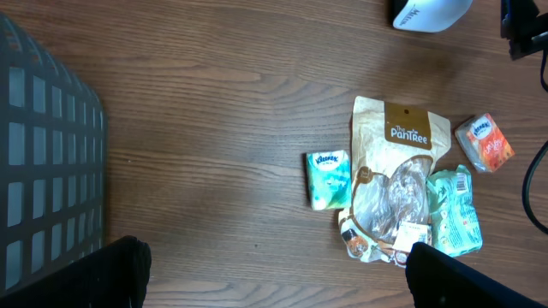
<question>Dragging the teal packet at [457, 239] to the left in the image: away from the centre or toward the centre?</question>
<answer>toward the centre</answer>
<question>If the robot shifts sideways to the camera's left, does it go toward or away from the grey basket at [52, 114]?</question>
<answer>toward</answer>
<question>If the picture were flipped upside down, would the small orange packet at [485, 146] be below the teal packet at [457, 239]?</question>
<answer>yes</answer>
